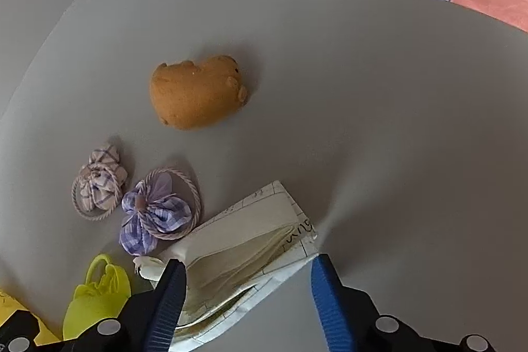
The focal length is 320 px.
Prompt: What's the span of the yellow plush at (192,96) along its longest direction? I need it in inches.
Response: 1.8 inches

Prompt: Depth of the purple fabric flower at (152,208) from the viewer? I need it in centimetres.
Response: 14.5 centimetres

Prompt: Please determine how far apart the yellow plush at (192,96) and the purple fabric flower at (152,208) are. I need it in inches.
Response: 2.2 inches

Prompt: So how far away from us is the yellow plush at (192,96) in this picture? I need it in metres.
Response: 0.138 metres

